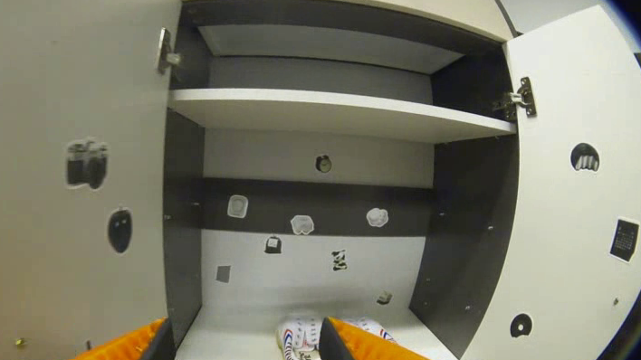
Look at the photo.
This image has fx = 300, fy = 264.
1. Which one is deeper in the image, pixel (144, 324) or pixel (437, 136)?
Pixel (437, 136).
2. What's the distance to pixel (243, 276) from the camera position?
58.6 cm.
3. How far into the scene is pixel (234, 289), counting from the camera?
58.4 cm.
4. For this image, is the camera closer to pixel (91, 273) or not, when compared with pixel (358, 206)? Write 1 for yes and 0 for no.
1
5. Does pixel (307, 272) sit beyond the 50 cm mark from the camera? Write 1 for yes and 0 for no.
1
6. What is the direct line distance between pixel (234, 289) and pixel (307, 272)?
17.0 cm.
